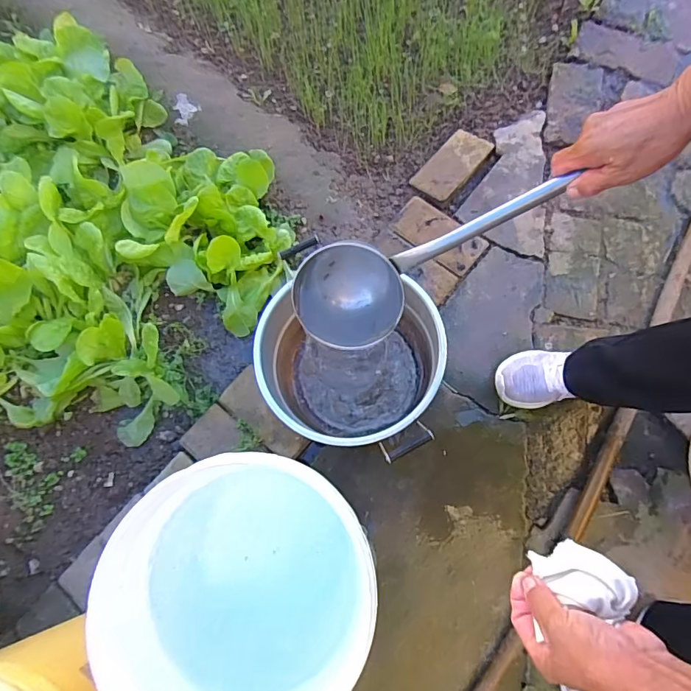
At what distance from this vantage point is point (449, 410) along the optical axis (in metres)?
0.83

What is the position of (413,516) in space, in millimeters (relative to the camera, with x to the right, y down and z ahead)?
(119, 300, 786)

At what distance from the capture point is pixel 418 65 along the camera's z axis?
1056 mm

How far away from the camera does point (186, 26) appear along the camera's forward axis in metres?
1.09

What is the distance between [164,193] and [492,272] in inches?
26.59

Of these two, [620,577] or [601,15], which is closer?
[620,577]

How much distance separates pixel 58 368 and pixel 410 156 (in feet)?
2.81

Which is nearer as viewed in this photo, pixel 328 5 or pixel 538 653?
pixel 538 653

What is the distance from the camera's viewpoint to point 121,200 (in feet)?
2.90

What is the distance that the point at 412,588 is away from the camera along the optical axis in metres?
0.75

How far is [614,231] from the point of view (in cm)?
92.0

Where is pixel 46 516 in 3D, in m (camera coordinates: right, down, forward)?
(-0.533, 0.304, 0.801)

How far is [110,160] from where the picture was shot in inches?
38.19

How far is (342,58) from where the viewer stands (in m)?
1.06

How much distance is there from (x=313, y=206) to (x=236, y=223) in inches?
6.56

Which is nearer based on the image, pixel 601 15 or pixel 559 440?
pixel 559 440

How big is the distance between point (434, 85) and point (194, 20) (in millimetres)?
602

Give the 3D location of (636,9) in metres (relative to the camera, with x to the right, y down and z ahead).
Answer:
(0.676, -0.780, 1.042)

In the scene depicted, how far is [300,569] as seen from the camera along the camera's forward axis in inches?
24.98

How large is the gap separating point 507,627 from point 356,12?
1.34m

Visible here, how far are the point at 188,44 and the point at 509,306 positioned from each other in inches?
37.76

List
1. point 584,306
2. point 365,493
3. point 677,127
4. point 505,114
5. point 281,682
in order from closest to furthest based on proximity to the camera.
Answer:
1. point 677,127
2. point 281,682
3. point 365,493
4. point 584,306
5. point 505,114

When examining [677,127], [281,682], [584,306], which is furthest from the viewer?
[584,306]
